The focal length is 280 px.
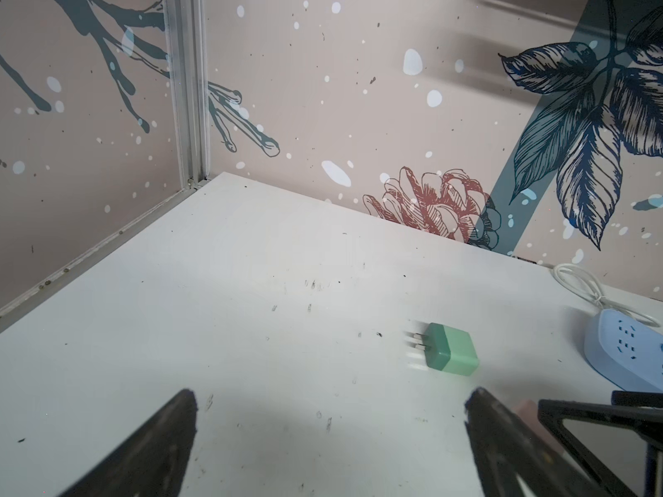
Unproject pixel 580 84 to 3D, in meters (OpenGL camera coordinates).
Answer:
(0.366, 0.226, -0.407)

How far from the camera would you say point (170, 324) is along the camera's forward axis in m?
0.274

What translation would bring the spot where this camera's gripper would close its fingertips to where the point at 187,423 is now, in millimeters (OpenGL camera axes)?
(-45, -4, 4)

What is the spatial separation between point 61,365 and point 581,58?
27.05 inches

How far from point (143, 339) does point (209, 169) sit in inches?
15.21

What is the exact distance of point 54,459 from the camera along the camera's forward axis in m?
0.184

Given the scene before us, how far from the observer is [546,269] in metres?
0.512

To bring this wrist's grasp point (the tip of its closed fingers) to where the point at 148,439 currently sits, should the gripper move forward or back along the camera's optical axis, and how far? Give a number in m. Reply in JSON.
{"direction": "back", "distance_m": 0.022}

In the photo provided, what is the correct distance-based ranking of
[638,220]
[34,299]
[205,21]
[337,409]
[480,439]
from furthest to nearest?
[638,220], [205,21], [34,299], [337,409], [480,439]

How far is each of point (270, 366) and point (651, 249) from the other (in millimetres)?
687

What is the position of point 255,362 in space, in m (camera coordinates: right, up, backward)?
(-0.071, -0.099, -0.263)

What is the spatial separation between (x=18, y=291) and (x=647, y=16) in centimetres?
83.1

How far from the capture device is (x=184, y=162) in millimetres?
525

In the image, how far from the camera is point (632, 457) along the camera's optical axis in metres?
0.160

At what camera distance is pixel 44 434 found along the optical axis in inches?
7.57

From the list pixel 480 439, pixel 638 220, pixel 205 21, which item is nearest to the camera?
pixel 480 439

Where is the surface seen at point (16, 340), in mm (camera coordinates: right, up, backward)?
(-263, -72, -233)

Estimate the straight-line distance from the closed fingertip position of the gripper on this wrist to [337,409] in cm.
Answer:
17.2

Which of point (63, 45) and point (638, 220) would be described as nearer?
point (63, 45)

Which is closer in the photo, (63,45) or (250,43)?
(63,45)

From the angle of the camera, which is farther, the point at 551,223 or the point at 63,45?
the point at 551,223

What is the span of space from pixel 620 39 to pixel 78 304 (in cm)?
72.0

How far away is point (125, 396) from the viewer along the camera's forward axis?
219 mm

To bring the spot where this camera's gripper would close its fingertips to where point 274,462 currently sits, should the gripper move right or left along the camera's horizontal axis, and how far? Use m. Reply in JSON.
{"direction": "left", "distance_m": 0.041}

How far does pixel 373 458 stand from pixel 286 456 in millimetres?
69

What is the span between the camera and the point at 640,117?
414 millimetres

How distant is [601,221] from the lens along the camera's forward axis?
0.498 meters
